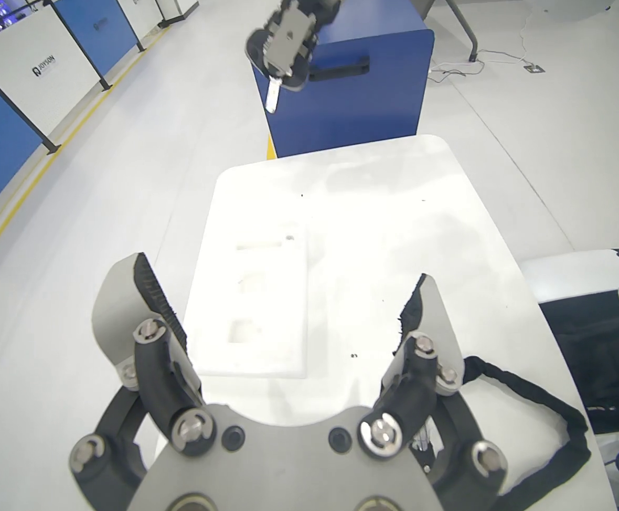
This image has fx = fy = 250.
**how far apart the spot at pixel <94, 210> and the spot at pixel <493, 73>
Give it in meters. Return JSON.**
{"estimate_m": 3.16}

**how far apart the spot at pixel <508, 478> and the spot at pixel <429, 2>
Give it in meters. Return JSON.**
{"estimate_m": 2.59}

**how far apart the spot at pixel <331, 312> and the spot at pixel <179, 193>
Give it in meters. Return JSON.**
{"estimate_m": 1.60}

